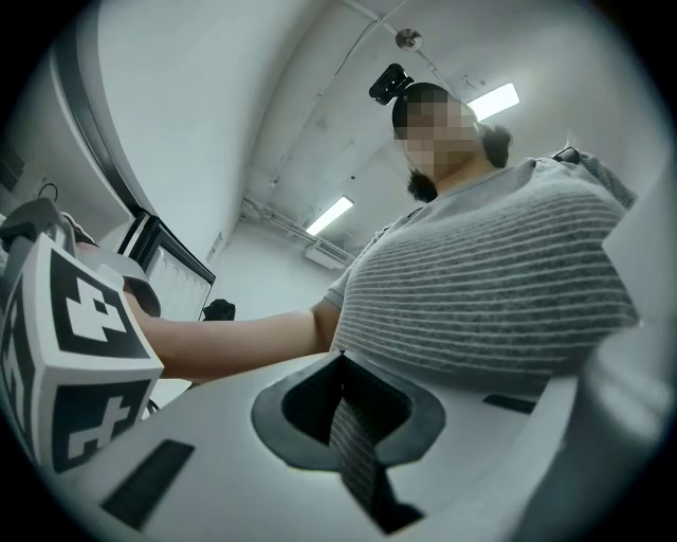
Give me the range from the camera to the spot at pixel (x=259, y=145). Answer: The depth of the spot at pixel (x=259, y=145) is 66 in.
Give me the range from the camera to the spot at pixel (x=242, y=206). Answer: The depth of the spot at pixel (x=242, y=206) is 110 in.
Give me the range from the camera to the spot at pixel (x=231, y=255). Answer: The depth of the spot at pixel (x=231, y=255) is 115 in.
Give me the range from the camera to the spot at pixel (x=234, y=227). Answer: The depth of the spot at pixel (x=234, y=227) is 114 in.
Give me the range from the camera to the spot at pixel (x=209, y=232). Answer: The depth of the spot at pixel (x=209, y=232) is 72 in.
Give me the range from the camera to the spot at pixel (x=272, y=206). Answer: The depth of the spot at pixel (x=272, y=206) is 115 in.
